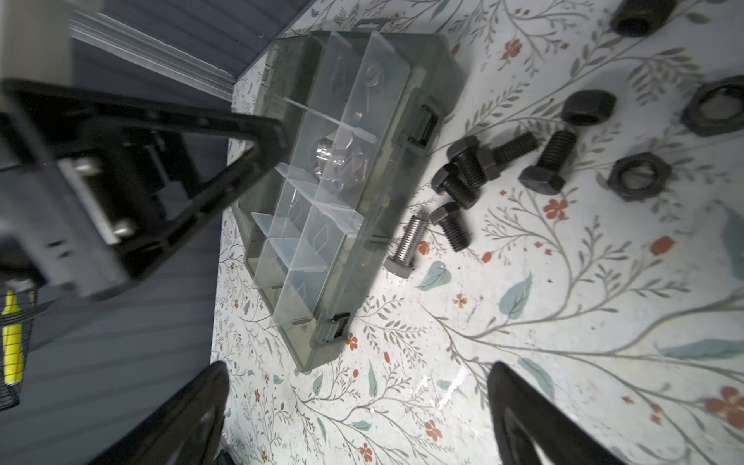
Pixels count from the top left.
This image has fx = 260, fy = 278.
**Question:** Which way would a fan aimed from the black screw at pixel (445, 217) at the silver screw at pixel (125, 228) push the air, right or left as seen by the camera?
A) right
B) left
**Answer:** B) left

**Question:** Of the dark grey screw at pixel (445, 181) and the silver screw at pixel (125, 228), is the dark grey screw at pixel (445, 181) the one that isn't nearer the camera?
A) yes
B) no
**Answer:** A) yes

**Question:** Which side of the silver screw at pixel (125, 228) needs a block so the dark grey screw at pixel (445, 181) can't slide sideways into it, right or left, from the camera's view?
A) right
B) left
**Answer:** A) right

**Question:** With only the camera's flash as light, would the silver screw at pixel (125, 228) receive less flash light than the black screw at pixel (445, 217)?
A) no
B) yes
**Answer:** A) no

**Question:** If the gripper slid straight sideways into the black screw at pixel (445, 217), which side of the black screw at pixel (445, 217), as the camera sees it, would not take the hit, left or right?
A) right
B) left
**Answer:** A) right

